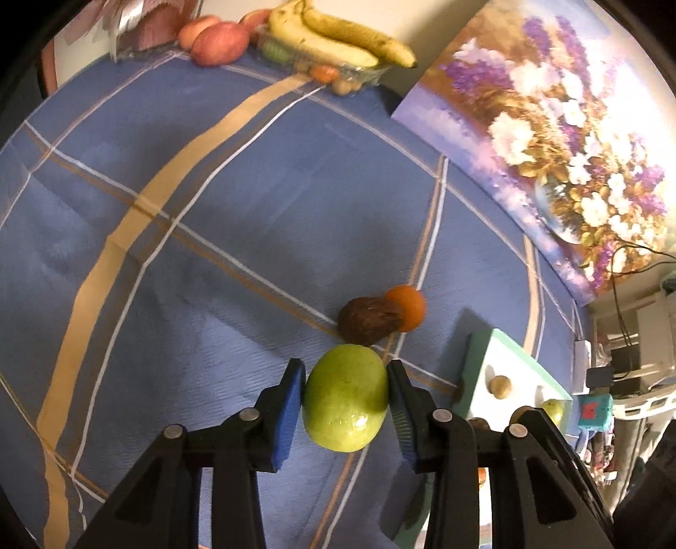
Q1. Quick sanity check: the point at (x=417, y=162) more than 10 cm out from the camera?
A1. Yes.

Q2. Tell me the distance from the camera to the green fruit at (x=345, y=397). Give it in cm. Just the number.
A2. 9.9

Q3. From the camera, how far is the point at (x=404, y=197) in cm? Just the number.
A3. 24.9

